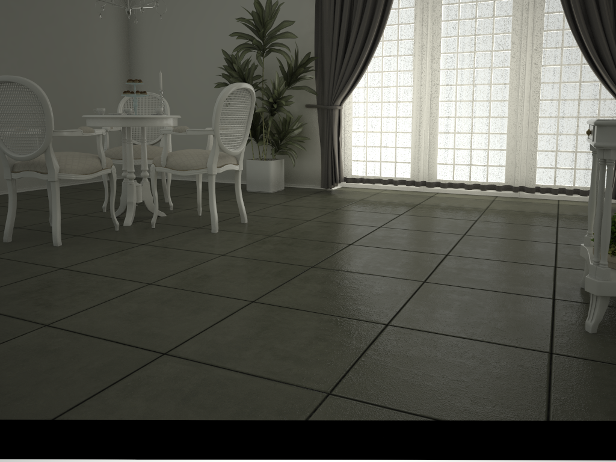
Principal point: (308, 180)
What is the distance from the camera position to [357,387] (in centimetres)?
160

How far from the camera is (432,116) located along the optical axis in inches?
214

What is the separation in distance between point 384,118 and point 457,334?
156 inches

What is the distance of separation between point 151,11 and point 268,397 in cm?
643

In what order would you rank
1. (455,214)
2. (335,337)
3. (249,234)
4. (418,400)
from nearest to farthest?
(418,400), (335,337), (249,234), (455,214)

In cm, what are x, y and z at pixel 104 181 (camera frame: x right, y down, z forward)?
(-175, 0, 456)

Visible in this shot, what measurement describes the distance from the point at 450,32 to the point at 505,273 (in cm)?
321

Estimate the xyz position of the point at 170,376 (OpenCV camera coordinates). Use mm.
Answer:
(-431, 614, 1664)

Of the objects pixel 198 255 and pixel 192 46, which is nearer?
pixel 198 255

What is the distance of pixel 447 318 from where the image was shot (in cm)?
216

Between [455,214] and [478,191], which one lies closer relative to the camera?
[455,214]

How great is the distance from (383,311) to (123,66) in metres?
6.01

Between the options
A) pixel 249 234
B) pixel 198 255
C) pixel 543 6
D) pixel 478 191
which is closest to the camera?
pixel 198 255

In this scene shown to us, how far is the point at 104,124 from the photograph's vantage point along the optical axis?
385 centimetres

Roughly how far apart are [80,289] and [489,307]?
1.87m

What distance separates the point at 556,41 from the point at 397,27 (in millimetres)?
1543

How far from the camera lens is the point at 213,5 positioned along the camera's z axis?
21.5 feet

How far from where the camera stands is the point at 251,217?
4363mm

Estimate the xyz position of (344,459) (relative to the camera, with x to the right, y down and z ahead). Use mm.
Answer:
(97, 744, 1419)

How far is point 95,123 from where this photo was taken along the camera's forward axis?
153 inches

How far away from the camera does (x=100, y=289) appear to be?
2.51 meters

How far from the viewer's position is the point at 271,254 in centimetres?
316

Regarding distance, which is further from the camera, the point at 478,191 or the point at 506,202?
the point at 478,191
